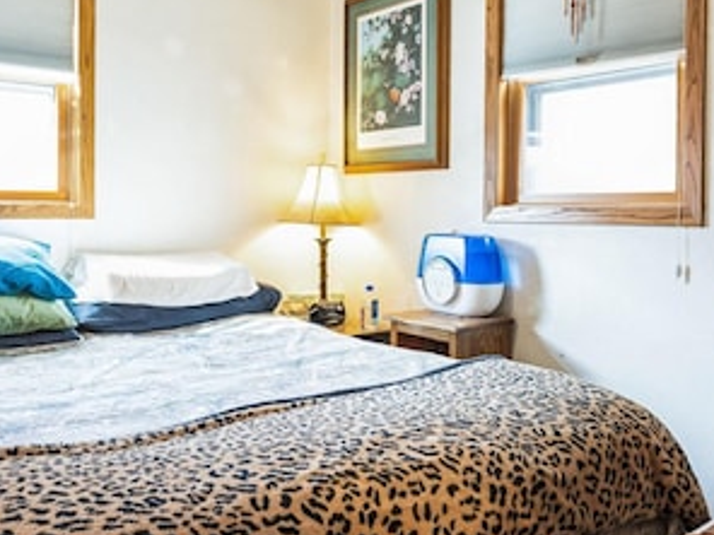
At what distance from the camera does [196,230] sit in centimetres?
338

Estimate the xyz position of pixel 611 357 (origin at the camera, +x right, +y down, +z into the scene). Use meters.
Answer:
(0.92, 0.32, 2.65)

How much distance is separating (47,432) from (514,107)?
7.43 ft

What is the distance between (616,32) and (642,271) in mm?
858

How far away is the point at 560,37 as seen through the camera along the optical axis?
278cm

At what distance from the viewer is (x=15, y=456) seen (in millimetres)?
1276

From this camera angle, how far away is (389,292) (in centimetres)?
354

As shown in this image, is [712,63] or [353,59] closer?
[712,63]

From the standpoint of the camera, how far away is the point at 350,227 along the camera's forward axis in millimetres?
3735

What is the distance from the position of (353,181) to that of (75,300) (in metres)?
1.58

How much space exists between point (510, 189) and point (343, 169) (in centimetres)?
104

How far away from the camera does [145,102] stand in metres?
3.20

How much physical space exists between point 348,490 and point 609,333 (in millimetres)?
1726

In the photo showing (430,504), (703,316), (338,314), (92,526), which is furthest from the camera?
(338,314)

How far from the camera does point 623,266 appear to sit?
8.54ft

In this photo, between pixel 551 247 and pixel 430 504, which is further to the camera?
pixel 551 247

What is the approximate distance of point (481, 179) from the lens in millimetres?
3102

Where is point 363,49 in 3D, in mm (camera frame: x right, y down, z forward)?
(32, -1090, 3647)

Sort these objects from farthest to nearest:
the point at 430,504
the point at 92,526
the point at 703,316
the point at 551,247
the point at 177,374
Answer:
the point at 551,247 → the point at 703,316 → the point at 177,374 → the point at 430,504 → the point at 92,526

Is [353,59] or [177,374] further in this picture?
[353,59]

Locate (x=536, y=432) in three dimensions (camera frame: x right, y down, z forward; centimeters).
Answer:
(36, 33, 149)

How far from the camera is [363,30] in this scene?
364cm

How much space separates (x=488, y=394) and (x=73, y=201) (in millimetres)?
2068
